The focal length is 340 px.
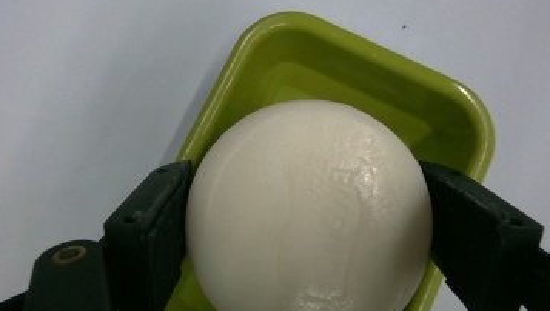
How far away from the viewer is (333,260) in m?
0.076

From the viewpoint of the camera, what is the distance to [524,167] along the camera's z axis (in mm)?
150

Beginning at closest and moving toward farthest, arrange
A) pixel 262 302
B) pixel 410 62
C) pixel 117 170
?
pixel 262 302
pixel 410 62
pixel 117 170

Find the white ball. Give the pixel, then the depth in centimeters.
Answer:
(310, 224), 7.6 centimeters

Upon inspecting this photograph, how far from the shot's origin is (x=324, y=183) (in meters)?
0.077

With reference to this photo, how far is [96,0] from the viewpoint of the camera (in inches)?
6.12

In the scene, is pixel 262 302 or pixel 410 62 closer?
pixel 262 302

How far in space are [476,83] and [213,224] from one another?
0.142 meters

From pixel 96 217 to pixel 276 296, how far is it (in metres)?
0.101

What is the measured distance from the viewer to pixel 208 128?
111mm

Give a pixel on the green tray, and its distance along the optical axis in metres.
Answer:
[378, 77], 0.124 metres

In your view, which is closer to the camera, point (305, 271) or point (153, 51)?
point (305, 271)

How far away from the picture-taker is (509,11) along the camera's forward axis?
0.162 metres

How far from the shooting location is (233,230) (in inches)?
3.02

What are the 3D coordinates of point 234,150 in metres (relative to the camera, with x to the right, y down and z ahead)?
(-0.010, -0.001, 0.080)

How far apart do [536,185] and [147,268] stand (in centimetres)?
16.5

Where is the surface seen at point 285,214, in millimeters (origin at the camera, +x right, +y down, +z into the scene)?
(2, 14, 77)

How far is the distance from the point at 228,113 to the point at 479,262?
8.6cm

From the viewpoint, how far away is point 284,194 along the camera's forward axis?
7.7 centimetres
